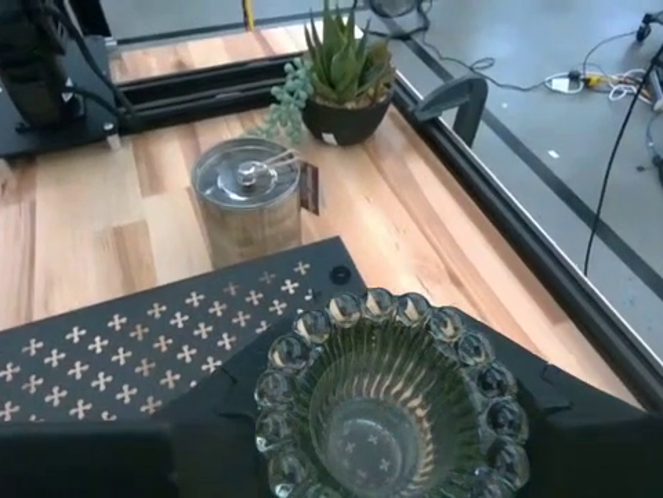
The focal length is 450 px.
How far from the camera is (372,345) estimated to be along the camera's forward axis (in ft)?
0.250

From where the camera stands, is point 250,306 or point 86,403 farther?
point 250,306

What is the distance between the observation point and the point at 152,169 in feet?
1.455

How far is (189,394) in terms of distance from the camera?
0.065 m

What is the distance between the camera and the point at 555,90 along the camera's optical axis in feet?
6.963

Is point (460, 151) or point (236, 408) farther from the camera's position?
point (460, 151)

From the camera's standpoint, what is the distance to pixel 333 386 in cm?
7.5

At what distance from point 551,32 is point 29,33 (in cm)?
278.2

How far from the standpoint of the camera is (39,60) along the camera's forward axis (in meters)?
0.396

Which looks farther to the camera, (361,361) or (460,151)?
(460,151)

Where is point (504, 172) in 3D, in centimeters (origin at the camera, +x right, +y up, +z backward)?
(67.9, 30.0, -175.3)

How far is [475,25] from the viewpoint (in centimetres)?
252.1

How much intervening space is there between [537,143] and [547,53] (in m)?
0.798

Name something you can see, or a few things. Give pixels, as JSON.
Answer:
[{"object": "pale green glass holder", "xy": [377, 372]}]

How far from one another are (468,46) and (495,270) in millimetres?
2350

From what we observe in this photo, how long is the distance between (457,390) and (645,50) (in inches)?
119.71

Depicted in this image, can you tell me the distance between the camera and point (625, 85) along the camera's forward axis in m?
2.144

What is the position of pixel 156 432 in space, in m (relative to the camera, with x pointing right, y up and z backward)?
(-0.014, -0.014, -0.034)
